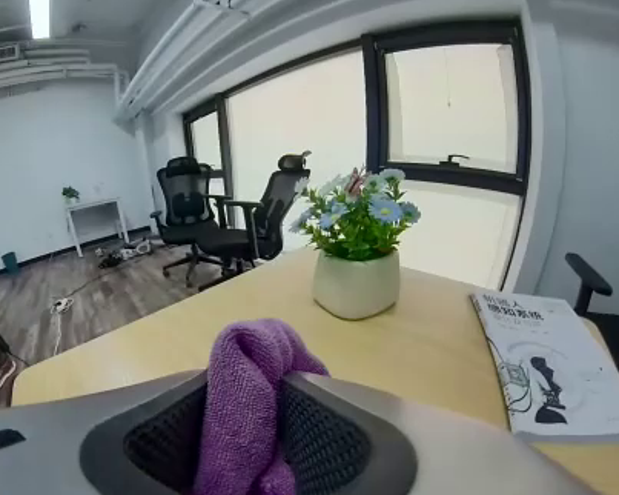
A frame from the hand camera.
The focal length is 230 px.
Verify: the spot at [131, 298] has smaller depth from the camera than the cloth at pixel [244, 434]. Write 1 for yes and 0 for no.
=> 0
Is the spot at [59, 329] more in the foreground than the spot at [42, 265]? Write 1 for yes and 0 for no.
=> 1
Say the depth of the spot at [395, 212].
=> 0.26 meters
